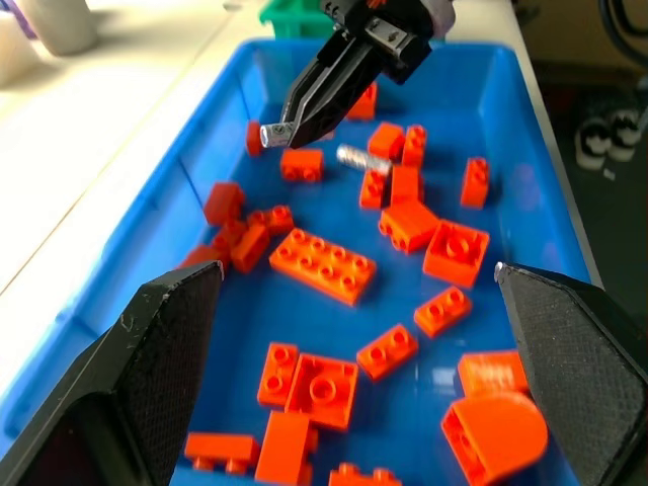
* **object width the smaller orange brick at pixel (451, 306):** 1.7 cm
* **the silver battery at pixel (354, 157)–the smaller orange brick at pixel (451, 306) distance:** 13.5 cm
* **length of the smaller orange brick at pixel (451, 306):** 2.9 cm
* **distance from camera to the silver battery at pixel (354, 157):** 29.4 cm
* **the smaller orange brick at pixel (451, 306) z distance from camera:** 21.3 cm
